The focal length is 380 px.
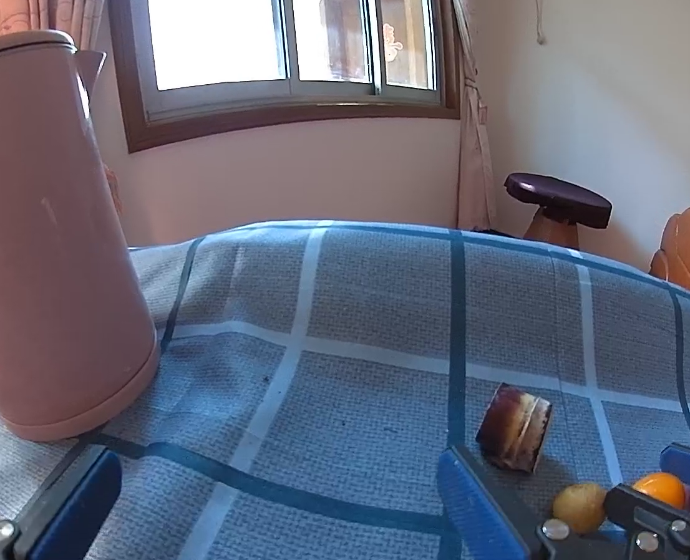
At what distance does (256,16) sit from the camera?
1057 millimetres

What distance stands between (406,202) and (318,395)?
1.737 metres

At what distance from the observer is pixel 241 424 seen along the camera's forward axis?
181 mm

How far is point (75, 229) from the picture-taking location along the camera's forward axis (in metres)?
0.168

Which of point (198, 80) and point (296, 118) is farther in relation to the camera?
point (296, 118)

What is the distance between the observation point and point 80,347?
0.172 metres

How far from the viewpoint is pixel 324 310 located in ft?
0.823

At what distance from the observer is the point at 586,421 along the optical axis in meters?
0.193

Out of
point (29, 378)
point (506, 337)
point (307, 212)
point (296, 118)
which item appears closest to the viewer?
point (29, 378)

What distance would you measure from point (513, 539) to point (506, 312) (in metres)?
0.200

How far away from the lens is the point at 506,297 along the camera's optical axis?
25.2 cm

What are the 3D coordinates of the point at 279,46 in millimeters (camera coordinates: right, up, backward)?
(-184, 829, -1147)

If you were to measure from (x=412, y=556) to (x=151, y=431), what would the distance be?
0.503 ft

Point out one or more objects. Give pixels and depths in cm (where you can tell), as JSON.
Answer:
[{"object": "pink kettle", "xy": [19, 244], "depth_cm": 13.8}, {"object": "wood-framed window", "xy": [288, 19]}]

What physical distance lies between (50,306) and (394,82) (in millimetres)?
1923

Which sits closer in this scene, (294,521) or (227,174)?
(294,521)

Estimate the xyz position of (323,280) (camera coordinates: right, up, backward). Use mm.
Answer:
(-15, 0, -261)

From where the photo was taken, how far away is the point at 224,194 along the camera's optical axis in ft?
3.531
